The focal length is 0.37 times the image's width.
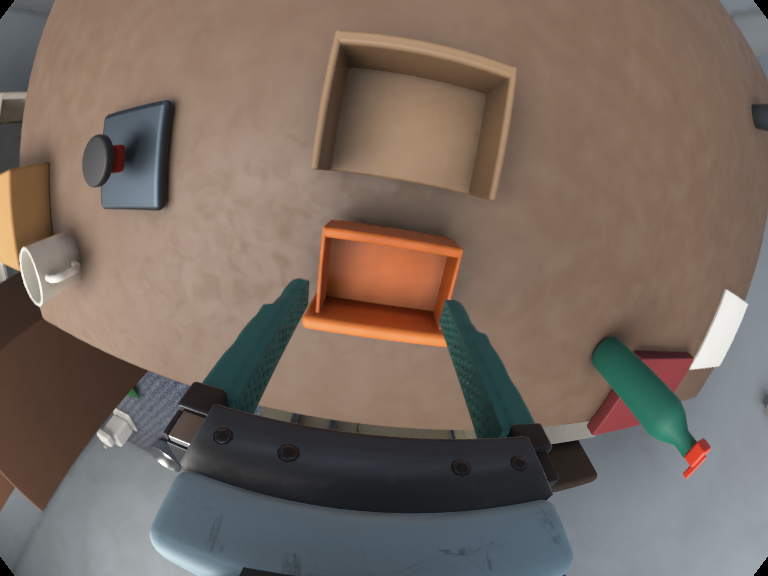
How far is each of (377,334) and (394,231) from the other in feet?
0.27

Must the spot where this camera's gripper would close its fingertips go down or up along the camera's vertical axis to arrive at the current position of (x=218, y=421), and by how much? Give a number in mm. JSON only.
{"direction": "down", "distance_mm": 22}

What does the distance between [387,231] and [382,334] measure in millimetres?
80

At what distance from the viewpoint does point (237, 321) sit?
287 millimetres

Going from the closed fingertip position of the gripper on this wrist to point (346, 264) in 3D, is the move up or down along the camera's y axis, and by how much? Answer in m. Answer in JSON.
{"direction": "up", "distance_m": 0.029}

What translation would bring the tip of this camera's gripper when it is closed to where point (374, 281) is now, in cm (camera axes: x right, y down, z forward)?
(-0.3, -1.4, 7.7)

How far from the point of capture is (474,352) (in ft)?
0.38

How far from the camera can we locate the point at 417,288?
0.812 ft

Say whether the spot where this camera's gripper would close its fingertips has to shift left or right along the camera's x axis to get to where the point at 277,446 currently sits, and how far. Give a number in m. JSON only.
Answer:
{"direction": "left", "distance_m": 0.018}

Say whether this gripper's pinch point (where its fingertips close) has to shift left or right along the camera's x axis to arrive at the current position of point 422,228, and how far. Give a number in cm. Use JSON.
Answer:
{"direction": "right", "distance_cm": 4.0}

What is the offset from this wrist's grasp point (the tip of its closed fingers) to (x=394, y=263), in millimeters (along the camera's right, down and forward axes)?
(14, -29, 70)

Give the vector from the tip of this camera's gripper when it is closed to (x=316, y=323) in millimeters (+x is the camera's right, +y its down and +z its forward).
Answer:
(-48, 19, 48)

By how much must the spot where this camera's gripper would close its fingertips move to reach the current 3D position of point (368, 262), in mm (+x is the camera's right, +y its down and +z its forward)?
(-8, -30, 70)

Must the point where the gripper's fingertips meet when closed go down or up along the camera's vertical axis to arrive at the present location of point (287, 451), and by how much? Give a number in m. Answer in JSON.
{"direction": "down", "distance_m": 0.025}

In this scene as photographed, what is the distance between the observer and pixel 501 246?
0.26 metres

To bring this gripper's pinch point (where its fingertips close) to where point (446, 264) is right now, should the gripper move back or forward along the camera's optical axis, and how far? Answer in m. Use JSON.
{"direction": "forward", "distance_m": 0.065}

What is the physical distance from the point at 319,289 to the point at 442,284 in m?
0.10

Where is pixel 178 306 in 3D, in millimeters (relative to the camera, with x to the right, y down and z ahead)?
(-250, 22, 280)

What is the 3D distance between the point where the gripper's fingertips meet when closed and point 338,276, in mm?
84

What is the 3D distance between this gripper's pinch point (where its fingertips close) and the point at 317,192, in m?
0.13
